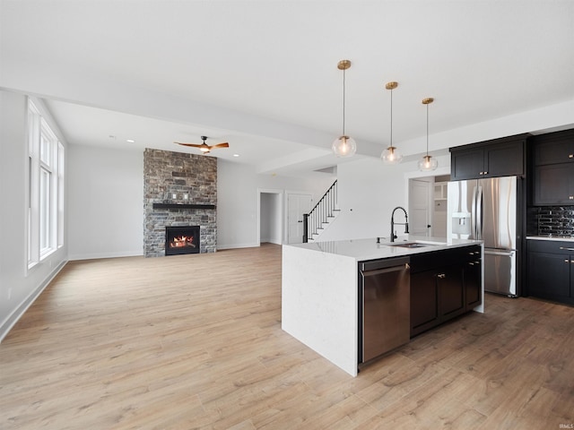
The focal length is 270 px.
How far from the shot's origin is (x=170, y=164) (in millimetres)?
7805

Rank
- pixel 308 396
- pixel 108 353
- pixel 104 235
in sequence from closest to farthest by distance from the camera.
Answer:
pixel 308 396 → pixel 108 353 → pixel 104 235

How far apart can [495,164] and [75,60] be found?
597 centimetres

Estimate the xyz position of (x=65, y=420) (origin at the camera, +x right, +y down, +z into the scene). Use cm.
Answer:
(-140, 130, 169)

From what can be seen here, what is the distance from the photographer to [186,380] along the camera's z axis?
2109 mm

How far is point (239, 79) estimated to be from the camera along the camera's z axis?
10.5 ft

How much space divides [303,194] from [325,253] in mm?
8765

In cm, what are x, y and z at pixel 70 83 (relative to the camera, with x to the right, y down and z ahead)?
(-248, -150, 306)

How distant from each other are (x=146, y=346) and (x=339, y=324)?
1904 mm

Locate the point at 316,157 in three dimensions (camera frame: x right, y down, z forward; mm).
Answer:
(722, -1433, 6629)

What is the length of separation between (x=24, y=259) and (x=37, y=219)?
2.93 ft

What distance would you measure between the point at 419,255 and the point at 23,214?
4815 millimetres

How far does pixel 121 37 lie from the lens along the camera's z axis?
8.04 feet

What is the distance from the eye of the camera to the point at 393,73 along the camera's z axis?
3004 millimetres

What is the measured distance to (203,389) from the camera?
2.00 m

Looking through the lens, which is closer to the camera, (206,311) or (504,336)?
(504,336)

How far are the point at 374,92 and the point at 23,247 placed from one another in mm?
4993

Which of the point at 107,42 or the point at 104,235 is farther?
the point at 104,235

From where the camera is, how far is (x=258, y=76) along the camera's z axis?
10.3 feet

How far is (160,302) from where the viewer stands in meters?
3.89

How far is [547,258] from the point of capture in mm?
4035

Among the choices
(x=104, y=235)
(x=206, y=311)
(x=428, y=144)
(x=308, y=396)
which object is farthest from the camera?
(x=104, y=235)

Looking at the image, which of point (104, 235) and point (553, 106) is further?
point (104, 235)
